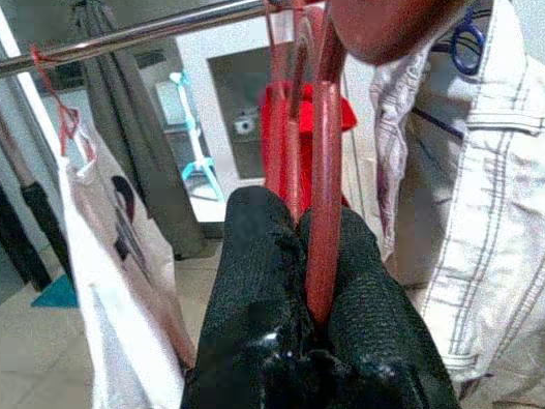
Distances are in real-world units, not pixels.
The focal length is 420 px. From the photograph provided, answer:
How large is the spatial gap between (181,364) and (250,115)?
2.239 ft

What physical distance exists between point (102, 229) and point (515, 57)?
0.40m

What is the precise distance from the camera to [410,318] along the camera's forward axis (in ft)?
0.21

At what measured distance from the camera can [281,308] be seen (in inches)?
2.37

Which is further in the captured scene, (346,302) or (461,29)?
(461,29)

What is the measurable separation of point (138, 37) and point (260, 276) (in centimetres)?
43.2

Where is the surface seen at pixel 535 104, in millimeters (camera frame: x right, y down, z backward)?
(175, -67, -279)

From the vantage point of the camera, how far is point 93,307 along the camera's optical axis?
16.83 inches

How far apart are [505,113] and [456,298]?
0.14 m

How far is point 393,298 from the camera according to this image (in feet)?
0.21

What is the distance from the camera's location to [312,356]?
59 mm

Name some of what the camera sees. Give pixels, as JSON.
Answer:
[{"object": "red hanger", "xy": [323, 190]}]

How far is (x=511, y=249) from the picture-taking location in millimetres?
304

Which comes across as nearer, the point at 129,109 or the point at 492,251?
the point at 492,251

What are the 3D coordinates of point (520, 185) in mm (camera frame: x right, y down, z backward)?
(170, -13, -289)

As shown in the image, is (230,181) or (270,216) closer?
(270,216)

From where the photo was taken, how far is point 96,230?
42.6 cm

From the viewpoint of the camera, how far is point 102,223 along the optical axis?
0.46 metres
